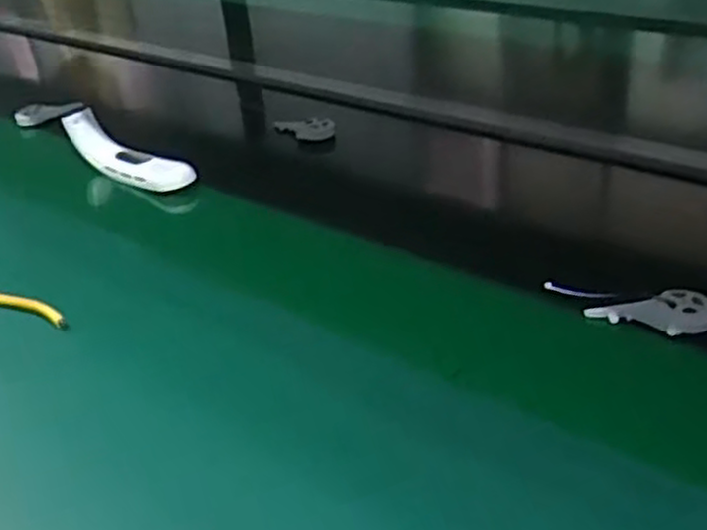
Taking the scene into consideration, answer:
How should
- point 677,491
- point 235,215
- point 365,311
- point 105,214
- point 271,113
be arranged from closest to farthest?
point 677,491 → point 365,311 → point 235,215 → point 105,214 → point 271,113

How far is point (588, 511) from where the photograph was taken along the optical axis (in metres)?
0.55

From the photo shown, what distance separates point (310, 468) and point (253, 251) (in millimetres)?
259

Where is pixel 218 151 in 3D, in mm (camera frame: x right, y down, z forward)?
(-354, -299, 2024)

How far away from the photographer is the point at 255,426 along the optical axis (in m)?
0.66

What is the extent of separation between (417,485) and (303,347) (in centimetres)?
14.5

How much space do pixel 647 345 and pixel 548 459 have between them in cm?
14.2

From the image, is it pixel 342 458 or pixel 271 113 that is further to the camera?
pixel 271 113

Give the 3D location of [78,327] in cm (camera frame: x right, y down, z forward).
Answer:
(-24.5, 5.5, 68.4)

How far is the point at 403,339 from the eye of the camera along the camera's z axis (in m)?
0.72

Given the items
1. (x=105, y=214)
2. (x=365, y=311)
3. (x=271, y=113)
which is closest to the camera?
(x=365, y=311)

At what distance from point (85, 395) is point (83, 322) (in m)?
0.07

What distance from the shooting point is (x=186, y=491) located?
2.172ft

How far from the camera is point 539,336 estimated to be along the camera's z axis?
67.9 centimetres

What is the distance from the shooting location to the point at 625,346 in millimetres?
647

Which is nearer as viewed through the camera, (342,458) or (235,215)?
(342,458)

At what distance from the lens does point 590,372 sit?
682mm

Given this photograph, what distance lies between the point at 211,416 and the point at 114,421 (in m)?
0.08

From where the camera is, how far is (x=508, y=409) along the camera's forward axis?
579 mm

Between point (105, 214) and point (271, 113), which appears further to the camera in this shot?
point (271, 113)

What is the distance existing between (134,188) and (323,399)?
421 mm

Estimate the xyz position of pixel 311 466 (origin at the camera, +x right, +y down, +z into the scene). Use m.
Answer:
(-0.036, 0.171, 0.652)

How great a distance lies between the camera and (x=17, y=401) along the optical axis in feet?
2.13
